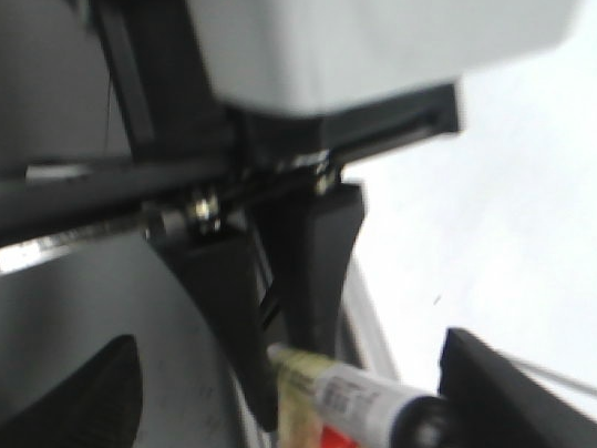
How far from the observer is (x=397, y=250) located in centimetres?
37.6

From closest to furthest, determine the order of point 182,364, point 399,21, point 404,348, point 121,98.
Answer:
point 399,21, point 121,98, point 404,348, point 182,364

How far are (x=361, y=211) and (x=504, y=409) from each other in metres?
0.08

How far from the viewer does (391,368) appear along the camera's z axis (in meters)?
0.35

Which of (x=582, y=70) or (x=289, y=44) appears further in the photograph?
(x=582, y=70)

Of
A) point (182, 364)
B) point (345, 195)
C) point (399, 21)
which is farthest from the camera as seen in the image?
point (182, 364)

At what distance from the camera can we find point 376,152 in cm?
16.1

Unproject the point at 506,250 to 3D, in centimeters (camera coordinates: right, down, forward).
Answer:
(13.2, 1.6, 34.5)

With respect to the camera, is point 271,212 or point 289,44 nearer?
point 289,44

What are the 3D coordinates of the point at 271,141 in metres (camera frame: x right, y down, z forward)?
(-0.006, -0.019, 0.127)

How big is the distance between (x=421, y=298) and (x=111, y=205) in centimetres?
26.1

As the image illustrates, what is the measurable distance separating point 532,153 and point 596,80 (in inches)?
2.44

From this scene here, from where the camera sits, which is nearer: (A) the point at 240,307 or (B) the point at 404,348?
(A) the point at 240,307

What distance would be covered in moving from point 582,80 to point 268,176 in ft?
0.99

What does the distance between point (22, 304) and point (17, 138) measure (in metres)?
0.36

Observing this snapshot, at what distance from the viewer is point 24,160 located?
4.025 ft

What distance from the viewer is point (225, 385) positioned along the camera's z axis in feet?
3.97

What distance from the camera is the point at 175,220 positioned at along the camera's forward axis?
137 mm

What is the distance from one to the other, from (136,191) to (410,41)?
0.08 metres

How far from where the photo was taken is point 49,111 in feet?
3.65

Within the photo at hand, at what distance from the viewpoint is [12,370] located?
1.11 m

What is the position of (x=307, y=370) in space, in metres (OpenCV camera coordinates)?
(0.002, 0.038, 0.142)

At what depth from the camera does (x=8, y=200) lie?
12.4 centimetres
